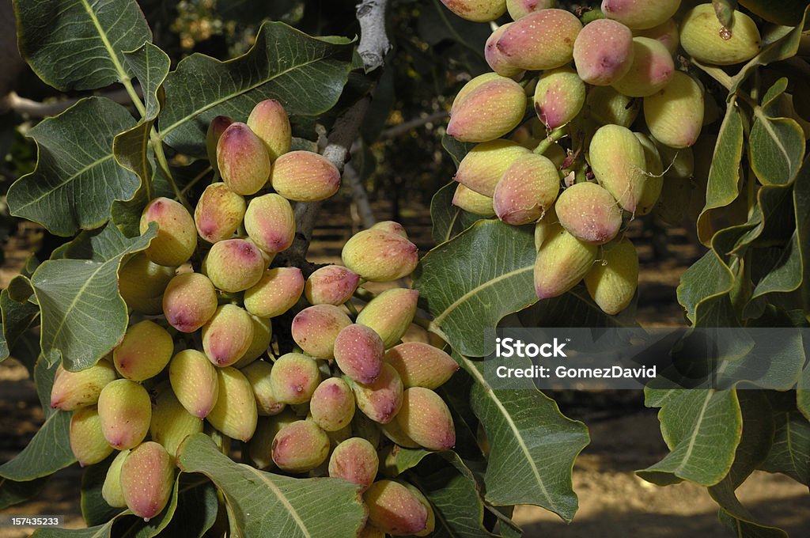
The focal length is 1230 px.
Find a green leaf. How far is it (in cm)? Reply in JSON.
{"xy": [254, 82], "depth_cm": 42.8}
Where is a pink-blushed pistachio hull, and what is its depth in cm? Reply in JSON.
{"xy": [540, 39], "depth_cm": 36.1}
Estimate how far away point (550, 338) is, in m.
0.438
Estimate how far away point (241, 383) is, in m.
0.383
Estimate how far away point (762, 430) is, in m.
0.386
